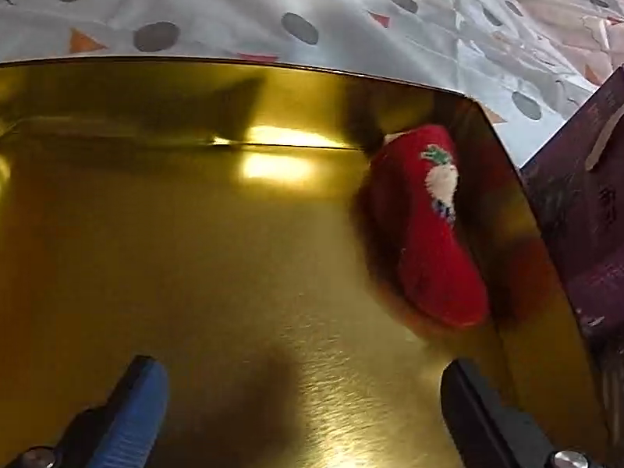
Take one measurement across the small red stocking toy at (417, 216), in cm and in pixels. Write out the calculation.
Actual span ~ 9.6 cm
Edges: (399, 134), (442, 325)
Span in the image = sqrt((442 - 399)**2 + (325 - 134)**2) = 196 px
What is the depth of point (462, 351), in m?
0.22
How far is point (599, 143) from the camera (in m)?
0.19
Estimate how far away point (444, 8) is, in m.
0.41
